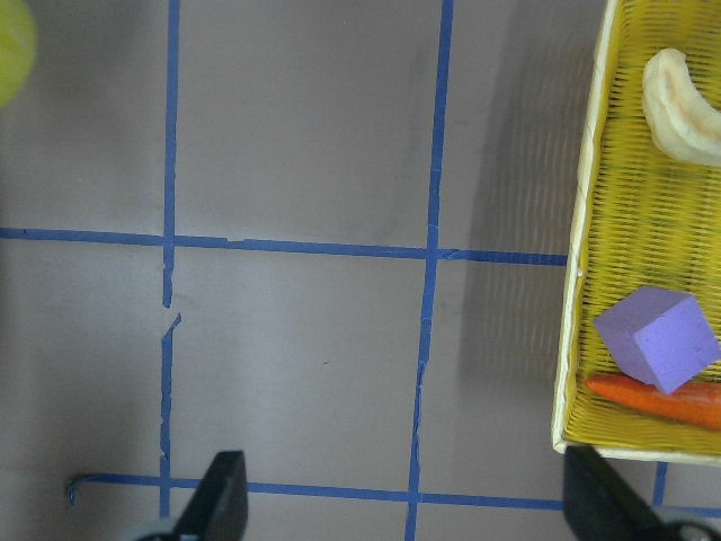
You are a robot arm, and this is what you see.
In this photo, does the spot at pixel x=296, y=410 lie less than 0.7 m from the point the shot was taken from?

yes

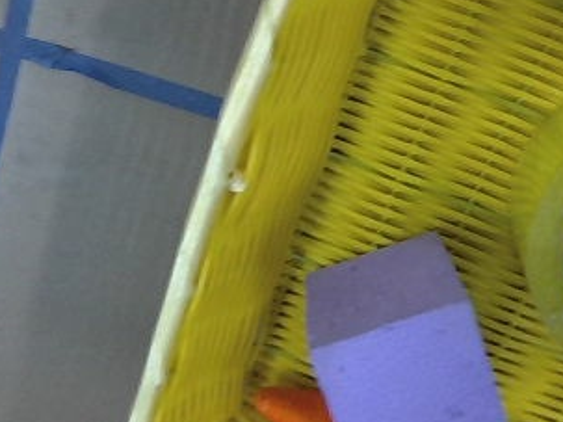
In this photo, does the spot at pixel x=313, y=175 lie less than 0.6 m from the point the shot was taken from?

yes

